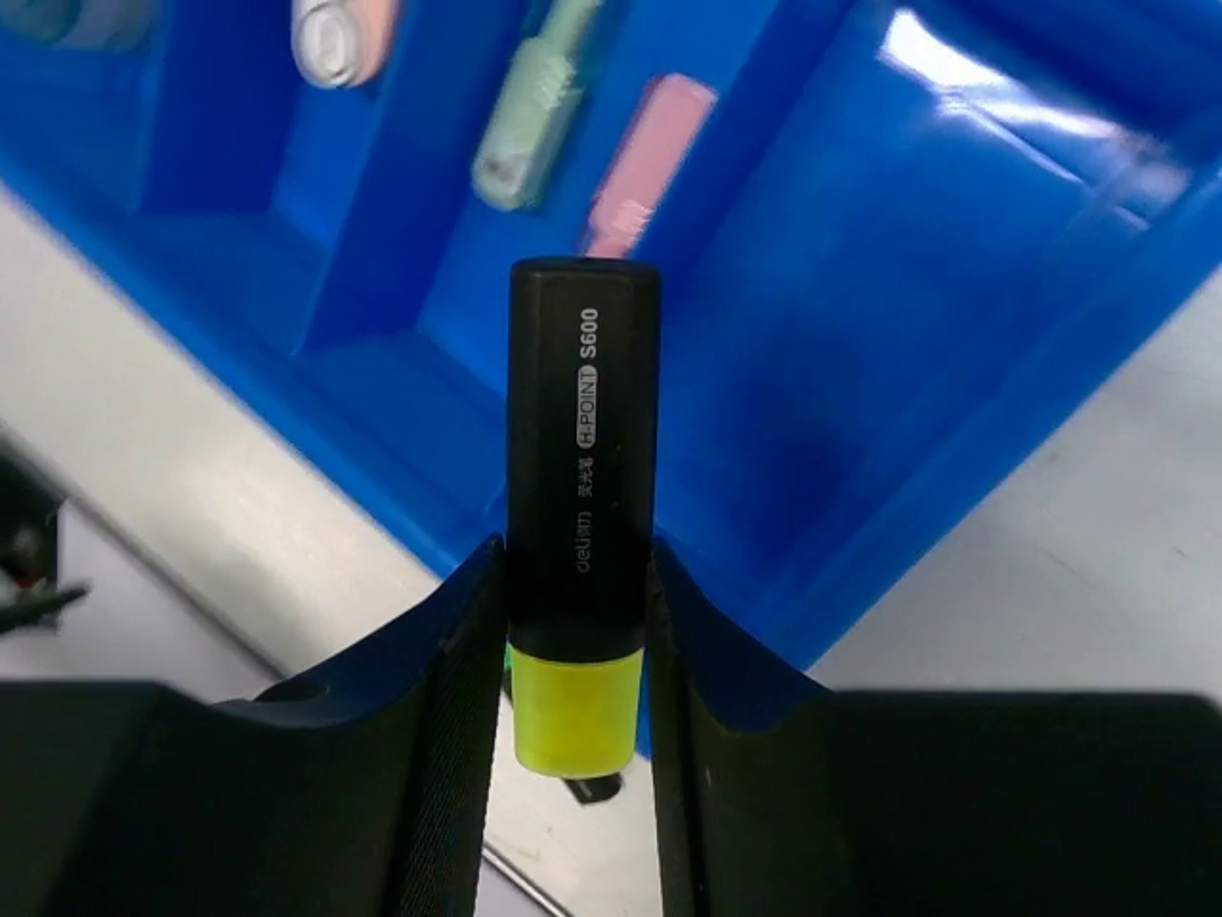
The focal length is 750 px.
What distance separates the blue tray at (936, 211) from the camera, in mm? 199 millimeters.
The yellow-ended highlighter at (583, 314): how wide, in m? Around 0.025 meters, I'd say.
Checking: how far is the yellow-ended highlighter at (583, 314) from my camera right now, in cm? About 12.0 centimeters.
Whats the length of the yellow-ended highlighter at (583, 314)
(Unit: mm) I'd guess 96 millimeters.
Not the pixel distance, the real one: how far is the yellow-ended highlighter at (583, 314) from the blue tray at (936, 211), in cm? approx 12.9 centimeters
